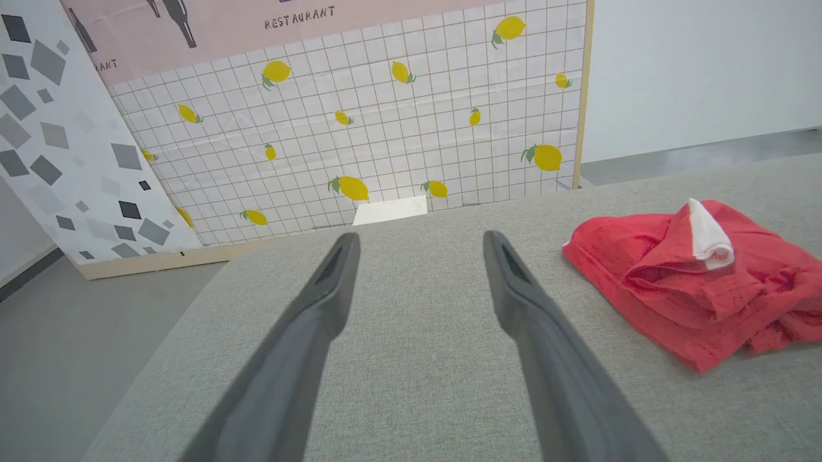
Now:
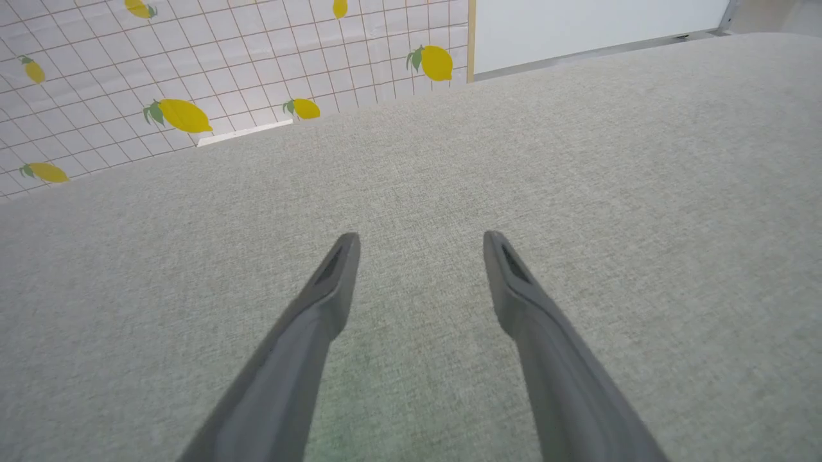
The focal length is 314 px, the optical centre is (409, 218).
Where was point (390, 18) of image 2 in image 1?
[512, 125]
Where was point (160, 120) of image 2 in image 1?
[337, 190]
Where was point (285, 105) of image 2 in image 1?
[422, 185]
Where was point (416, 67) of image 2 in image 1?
[529, 160]
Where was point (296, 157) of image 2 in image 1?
[470, 233]
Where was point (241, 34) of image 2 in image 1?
[403, 136]
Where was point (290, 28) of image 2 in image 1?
[437, 132]
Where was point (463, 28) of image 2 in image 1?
[573, 131]
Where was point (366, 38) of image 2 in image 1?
[491, 139]
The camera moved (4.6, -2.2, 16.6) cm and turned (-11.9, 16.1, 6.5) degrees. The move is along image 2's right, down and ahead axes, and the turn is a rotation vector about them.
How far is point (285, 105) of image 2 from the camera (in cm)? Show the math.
In image 1: (422, 185)
Lens distortion: small
Without the rotation = (422, 185) rotated by (11.9, -16.1, -6.5) degrees = (323, 118)
Shift in x = 323 - 285 = 38 px
Pixels from centre = 323 - 409 = -86 px
Depth = (focal length * move right - pixels from centre * move ahead) / shift = (314 * 4.6 - (-86) * 16.6) / 38 = (1444.4 - (-1427.6)) / 38 = 2872 / 38 = 75.6 cm
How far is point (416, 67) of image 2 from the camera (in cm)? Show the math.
In image 1: (529, 160)
Lens distortion: small
Without the rotation = (529, 160) rotated by (11.9, -16.1, -6.5) degrees = (429, 86)
Shift in y = 86 - 67 = 19 px
Pixels from centre = 86 - 218 = -132 px
Depth = (focal length * move down - pixels from centre * move ahead) / shift = (314 * (-2.2) - (-132) * 16.6) / 19 = (-690.8 - (-2191.2)) / 19 = 1500.4 / 19 = 79.0 cm
